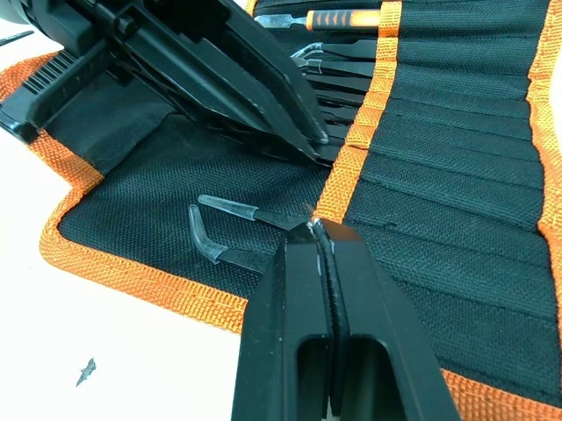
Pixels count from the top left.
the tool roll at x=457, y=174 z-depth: 11.6 cm
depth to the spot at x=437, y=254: 9.9 cm
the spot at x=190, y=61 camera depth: 10.6 cm
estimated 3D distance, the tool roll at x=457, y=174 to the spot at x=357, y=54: 8.8 cm
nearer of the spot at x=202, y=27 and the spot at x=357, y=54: the spot at x=202, y=27
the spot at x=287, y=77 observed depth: 12.0 cm
